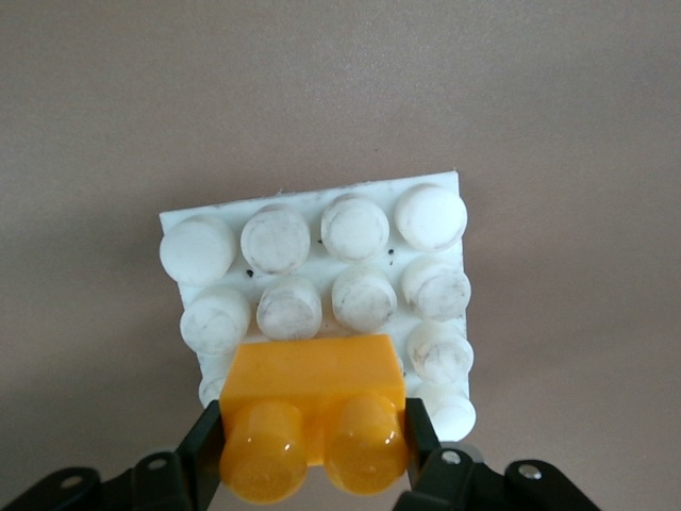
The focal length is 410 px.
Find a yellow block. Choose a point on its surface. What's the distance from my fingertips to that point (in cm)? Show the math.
Where the fingertips would meet: pixel (317, 416), depth ~ 16.4 cm
Yellow block: pixel (320, 401), depth ~ 13.5 cm
Ahead = object depth - fingertip depth = 13.5 - 16.4 = -2.9 cm
Right of the fingertips ~ 0.3 cm
Down from the fingertips ~ -1.6 cm
Total distance = sqrt(ahead**2 + right**2 + down**2) = sqrt((-2.9)**2 + 0.3**2 + (-1.6)**2) = 3.3 cm
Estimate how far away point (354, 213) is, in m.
0.15
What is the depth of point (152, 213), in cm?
17.1
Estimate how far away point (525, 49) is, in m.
0.16
